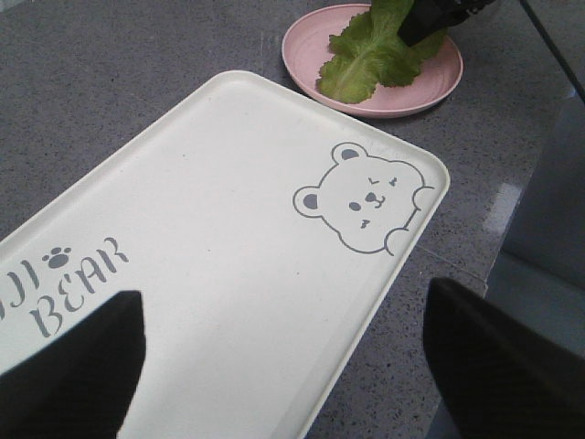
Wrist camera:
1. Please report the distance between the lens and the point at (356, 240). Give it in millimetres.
About 374 mm from the camera.
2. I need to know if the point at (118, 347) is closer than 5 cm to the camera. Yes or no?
no
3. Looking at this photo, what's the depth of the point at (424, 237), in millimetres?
The point at (424, 237) sits about 383 mm away.
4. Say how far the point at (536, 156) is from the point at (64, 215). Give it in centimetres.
My estimate is 44 cm.
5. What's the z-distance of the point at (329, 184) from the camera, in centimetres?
41 cm.
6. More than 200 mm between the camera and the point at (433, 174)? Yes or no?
yes
